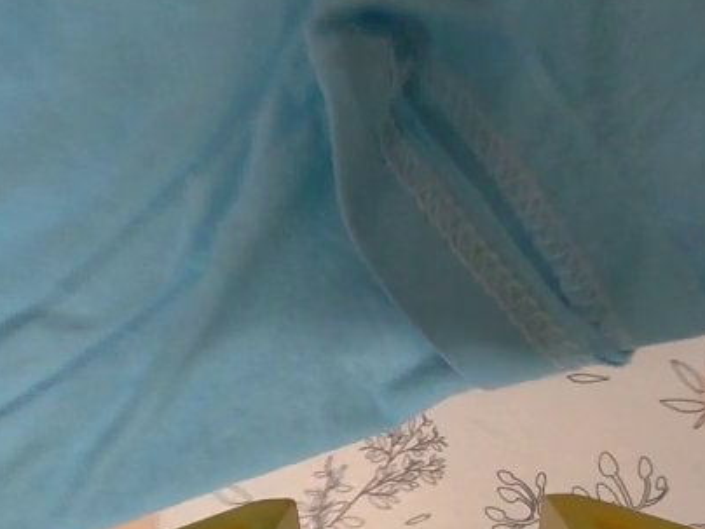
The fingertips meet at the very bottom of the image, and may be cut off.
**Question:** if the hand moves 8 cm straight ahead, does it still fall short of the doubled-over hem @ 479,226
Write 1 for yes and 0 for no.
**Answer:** 0

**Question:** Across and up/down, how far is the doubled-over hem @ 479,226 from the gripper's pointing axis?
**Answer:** Right 13 mm, up 20 mm

